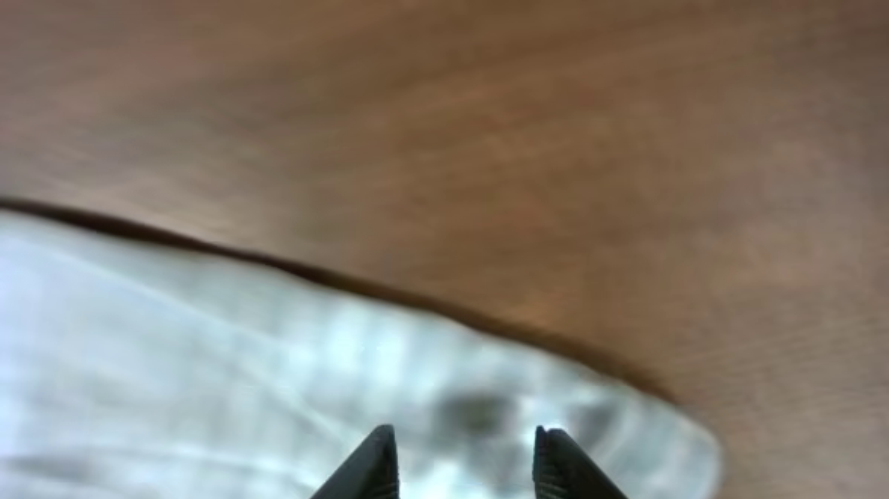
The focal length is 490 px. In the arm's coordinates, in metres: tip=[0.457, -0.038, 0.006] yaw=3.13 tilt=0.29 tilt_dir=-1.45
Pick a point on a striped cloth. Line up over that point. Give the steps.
Striped cloth: at (205, 374)
Where the gripper would land: (479, 419)
Error right in the picture ≈ -0.062 m
Error up in the picture ≈ 0.008 m
Picture right, in the arm's axes = (cos(yaw), sin(yaw)) = (cos(3.13), sin(3.13)) = (-1.000, 0.012)
Picture up, in the arm's axes = (-sin(yaw), cos(yaw)) = (-0.012, -1.000)
Move = error right · picture right + error up · picture up = -0.062 · (-1.000, 0.012) + 0.008 · (-0.012, -1.000) = (0.062, -0.009) m
New position = tip + move = (0.457, -0.038) + (0.062, -0.009) = (0.519, -0.047) m
Distance to move = √(0.062² + (-0.009)²) = 0.063 m
Lined up before moving (within 0.02 m)? 0.063 ≥ 0.02, so no
